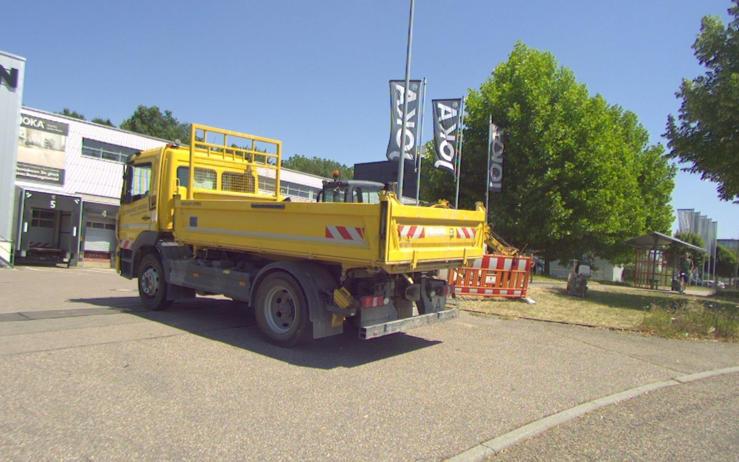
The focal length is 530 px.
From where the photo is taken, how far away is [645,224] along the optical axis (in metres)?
29.9

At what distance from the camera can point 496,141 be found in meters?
25.0

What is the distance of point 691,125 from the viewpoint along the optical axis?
15.3 meters

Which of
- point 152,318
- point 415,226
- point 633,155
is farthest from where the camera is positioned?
point 633,155

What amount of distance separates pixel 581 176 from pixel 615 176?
1.42 metres

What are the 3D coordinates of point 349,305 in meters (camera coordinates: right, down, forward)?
(-0.25, 0.87, 6.36)

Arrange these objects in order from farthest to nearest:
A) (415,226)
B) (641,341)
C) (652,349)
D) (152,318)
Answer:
(641,341), (652,349), (152,318), (415,226)

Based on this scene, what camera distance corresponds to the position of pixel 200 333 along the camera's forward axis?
6.92 m

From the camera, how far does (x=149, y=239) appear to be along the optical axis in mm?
8611

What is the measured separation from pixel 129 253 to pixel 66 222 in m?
28.0

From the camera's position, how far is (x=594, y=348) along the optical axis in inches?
319

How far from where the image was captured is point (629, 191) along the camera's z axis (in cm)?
2901

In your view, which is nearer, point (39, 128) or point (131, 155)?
point (131, 155)

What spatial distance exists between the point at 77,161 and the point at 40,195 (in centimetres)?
575

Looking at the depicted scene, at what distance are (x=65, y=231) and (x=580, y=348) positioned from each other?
33752 millimetres

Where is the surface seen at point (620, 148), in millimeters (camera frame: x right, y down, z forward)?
(12612, -3986, 28777)

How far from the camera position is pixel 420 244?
20.8 feet

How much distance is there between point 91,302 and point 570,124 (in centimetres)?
2149

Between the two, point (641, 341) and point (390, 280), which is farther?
point (641, 341)

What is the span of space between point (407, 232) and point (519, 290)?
721 centimetres

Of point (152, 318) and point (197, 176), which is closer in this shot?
point (152, 318)

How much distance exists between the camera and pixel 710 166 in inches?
605

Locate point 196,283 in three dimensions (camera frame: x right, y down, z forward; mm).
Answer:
(-2651, 772, 7823)
